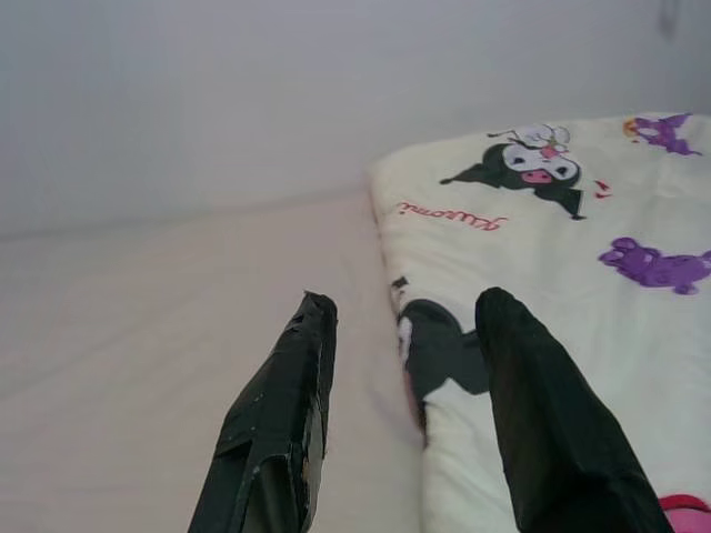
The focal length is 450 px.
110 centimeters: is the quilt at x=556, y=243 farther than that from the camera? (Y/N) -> N
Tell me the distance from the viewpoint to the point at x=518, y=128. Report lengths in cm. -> 78.8 centimeters
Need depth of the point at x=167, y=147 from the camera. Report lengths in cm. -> 83.2 centimeters
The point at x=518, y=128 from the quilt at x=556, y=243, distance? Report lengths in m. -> 0.334 meters
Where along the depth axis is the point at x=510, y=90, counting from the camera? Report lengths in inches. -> 33.4 inches
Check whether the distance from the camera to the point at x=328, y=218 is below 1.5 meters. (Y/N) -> Y
